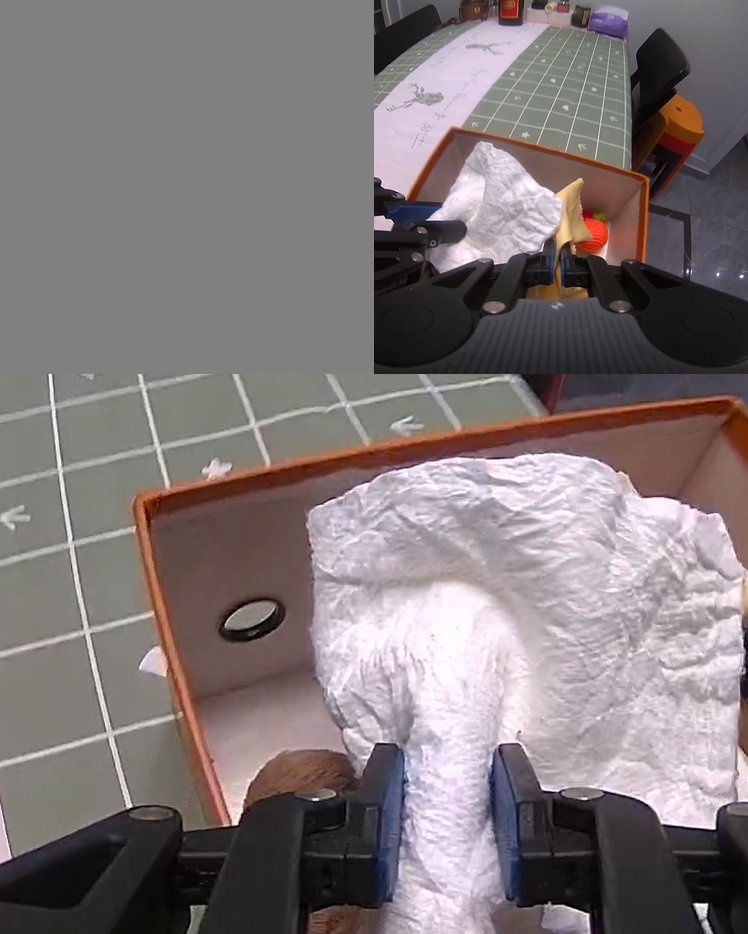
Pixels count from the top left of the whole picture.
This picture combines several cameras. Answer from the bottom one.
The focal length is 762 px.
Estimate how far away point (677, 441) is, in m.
0.271
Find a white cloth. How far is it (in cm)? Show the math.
Position in the image: (536, 596)
Edges: (342, 738), (742, 661)
Span in pixels = √((742 - 342)² + (738 - 661)²) = 407 px
Real span ≈ 9.5 cm
Distance from the camera = focal length · real span / span in pixels = 762 · 9.5 / 407 = 17.8 cm
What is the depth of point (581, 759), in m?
0.166
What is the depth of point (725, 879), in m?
0.090
